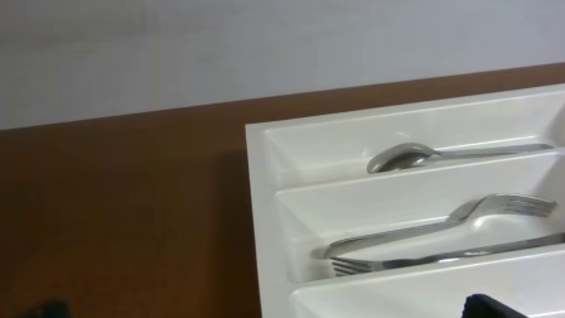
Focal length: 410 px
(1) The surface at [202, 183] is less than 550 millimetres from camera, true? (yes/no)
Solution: yes
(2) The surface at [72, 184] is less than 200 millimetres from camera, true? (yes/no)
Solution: no
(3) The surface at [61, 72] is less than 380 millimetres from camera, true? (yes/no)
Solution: no
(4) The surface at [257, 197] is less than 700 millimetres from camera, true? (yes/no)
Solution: yes
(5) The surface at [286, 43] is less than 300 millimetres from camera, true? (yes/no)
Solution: no
